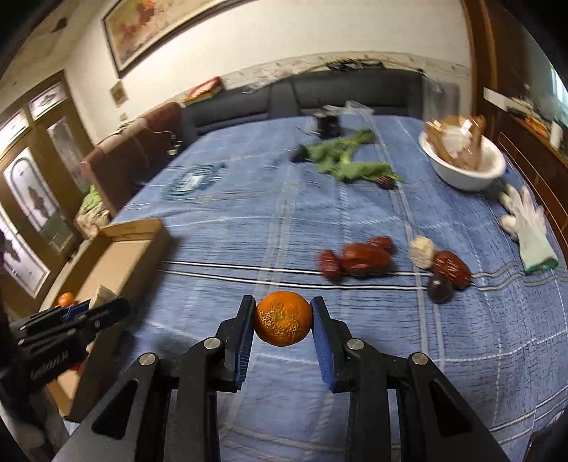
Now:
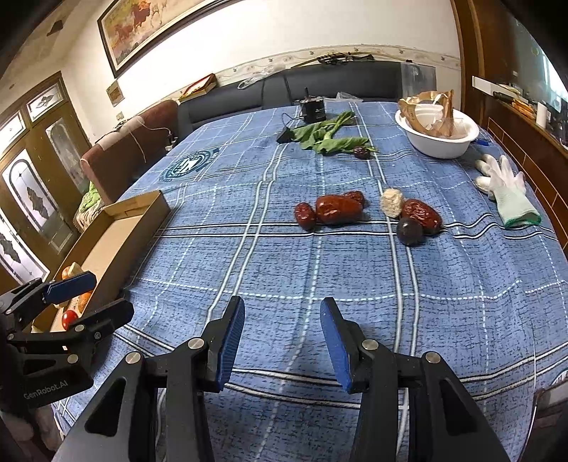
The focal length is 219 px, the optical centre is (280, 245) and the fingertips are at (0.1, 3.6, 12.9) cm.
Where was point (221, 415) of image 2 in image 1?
out of view
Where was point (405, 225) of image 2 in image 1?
[437, 284]
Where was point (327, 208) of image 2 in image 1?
[355, 260]
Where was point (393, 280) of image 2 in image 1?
[420, 343]
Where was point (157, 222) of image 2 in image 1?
[159, 255]
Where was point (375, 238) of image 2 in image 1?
[403, 294]
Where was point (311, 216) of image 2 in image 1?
[337, 268]
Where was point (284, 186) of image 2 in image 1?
[302, 222]
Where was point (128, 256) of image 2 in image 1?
[130, 291]
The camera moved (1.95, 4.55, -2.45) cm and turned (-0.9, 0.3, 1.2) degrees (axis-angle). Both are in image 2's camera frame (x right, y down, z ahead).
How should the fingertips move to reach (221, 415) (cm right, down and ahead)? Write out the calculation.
In image 1: out of view, so can't triangulate
Depth ≈ 11.7 cm
Right of the camera ≈ -4.2 cm
Down from the camera ≈ 12.3 cm
Offset = (right, down, depth) - fingertips = (-4.2, 12.3, 11.7) - (0.1, 3.6, 12.9) = (-4.3, 8.7, -1.2) cm
If I closed now, would that point be between the fingertips? no
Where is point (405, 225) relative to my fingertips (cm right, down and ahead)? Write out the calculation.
In image 1: (437, 284)
Lens distortion: too large to triangulate
Depth ≈ 17.6 cm
Right of the camera ≈ 11.4 cm
Down from the camera ≈ -1.7 cm
Offset = (right, down, depth) - fingertips = (11.4, -1.7, 17.6) - (0.1, 3.6, 12.9) = (11.3, -5.3, 4.7) cm
If I closed now, would that point be between the fingertips? no
